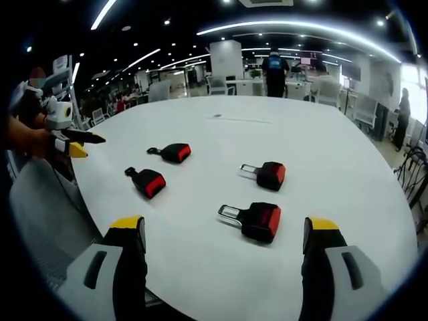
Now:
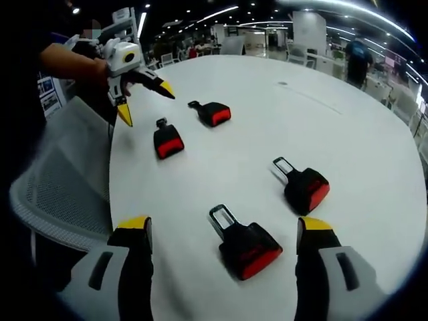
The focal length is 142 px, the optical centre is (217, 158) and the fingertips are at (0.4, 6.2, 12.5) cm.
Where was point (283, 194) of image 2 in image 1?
[257, 185]
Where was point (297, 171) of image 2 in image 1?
[259, 168]
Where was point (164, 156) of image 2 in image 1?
[151, 195]
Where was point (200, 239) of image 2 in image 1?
[222, 235]
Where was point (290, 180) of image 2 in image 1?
[258, 174]
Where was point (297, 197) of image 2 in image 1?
[268, 180]
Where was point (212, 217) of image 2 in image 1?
[223, 215]
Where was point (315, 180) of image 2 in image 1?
[273, 166]
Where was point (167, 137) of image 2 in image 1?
[149, 178]
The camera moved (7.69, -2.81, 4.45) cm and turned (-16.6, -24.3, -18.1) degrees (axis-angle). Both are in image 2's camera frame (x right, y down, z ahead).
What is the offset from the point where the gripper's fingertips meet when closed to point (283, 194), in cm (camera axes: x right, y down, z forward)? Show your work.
Match in image 1: (257, 185)
Lens distortion: too large to triangulate
Depth by eye ≈ 16.2 cm
Right of the camera ≈ 8.4 cm
Down from the camera ≈ 4.6 cm
Offset = (right, down, depth) − fingertips = (8.4, 4.6, 16.2) − (0.4, 6.2, 12.5) = (8.0, -1.6, 3.7) cm
If I closed now, would that point be between the fingertips? no
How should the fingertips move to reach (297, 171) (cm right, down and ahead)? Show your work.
Match in image 1: (259, 168)
Lens distortion: too large to triangulate
Depth by eye ≈ 16.0 cm
Right of the camera ≈ 10.2 cm
Down from the camera ≈ 1.6 cm
Offset = (right, down, depth) − fingertips = (10.2, 1.6, 16.0) − (0.4, 6.2, 12.5) = (9.8, -4.6, 3.5) cm
If I closed now, would that point be between the fingertips? no
